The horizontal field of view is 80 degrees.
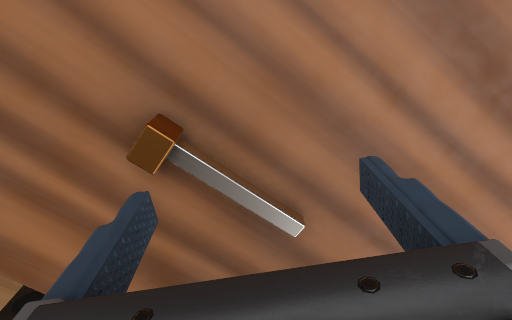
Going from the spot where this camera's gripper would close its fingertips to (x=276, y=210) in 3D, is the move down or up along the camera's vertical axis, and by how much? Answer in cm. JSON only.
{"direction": "down", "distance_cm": 1.9}

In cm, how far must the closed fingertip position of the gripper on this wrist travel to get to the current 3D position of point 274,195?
6.6

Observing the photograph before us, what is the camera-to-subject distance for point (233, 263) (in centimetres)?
25.0

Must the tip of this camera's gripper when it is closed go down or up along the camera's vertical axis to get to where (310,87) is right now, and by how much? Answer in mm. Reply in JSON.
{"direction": "up", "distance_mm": 63}

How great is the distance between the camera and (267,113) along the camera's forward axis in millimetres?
203

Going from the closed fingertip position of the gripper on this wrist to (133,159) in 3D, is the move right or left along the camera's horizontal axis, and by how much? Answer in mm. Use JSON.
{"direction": "left", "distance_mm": 73}

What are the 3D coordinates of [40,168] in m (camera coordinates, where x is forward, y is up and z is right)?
(0.213, -0.006, -0.151)

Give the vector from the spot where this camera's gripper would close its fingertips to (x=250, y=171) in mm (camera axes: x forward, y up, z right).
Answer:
(56, 8, -4)

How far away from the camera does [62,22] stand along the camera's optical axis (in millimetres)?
178

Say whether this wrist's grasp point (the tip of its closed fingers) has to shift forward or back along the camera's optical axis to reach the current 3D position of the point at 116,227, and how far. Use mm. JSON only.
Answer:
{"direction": "back", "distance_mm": 34}

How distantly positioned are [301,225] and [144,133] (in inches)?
4.91

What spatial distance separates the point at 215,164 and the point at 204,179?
0.041 feet

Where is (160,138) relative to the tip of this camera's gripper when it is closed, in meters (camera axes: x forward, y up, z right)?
(0.015, 0.029, -0.056)

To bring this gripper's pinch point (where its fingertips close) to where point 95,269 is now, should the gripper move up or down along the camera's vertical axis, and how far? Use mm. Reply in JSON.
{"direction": "down", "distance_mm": 22}

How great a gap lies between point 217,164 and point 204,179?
1.4 cm

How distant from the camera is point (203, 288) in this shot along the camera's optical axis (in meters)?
0.073

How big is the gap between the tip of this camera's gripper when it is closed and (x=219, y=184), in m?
0.050

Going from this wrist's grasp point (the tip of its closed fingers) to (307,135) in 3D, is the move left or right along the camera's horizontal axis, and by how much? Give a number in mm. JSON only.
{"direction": "right", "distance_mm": 36}

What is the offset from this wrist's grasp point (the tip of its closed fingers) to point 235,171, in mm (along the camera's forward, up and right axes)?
(55, 8, -15)

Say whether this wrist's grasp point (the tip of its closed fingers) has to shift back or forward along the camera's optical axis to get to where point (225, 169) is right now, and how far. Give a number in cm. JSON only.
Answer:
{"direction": "forward", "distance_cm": 4.8}
